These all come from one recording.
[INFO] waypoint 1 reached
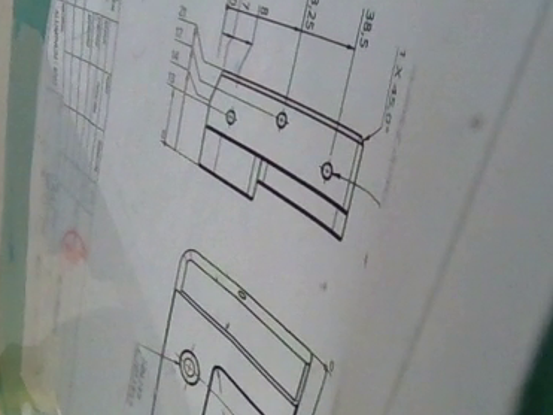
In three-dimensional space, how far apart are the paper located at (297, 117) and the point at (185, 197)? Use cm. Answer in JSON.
{"answer_cm": 4.1}
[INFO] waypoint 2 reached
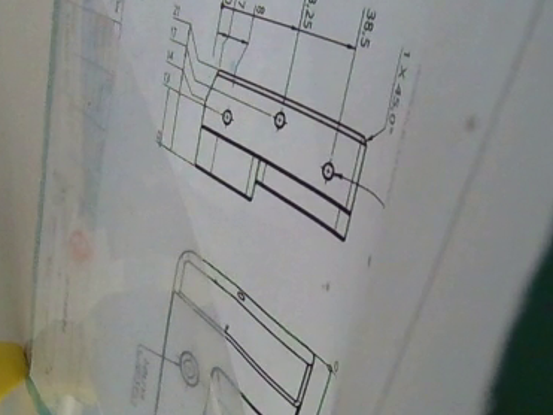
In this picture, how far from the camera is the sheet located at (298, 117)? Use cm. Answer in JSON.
{"answer_cm": 10.8}
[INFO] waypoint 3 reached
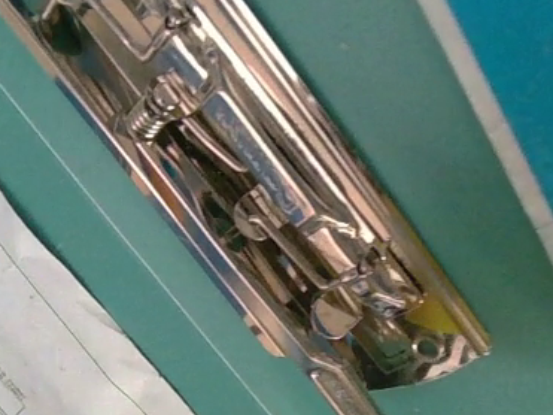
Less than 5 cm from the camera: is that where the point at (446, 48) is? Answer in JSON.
{"answer": false}
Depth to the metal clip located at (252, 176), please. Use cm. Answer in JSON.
{"answer_cm": 10.0}
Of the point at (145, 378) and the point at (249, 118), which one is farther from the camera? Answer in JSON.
{"answer": "point at (145, 378)"}
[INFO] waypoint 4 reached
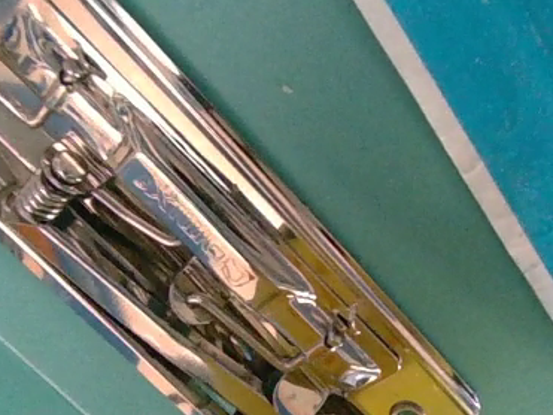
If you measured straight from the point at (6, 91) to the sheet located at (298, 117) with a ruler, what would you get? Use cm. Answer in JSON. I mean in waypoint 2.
{"answer_cm": 18.1}
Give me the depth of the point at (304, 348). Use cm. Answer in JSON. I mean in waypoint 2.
{"answer_cm": 10.7}
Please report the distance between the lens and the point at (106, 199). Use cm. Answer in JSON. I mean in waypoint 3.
{"answer_cm": 12.2}
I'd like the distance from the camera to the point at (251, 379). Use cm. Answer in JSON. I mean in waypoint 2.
{"answer_cm": 12.1}
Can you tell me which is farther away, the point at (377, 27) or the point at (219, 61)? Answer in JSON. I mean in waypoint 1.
{"answer": "point at (219, 61)"}
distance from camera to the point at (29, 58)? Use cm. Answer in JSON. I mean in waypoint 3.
{"answer_cm": 11.6}
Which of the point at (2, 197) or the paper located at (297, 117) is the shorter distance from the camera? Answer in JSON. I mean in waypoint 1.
{"answer": "paper located at (297, 117)"}
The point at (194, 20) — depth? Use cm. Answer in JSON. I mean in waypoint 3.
{"answer_cm": 9.4}
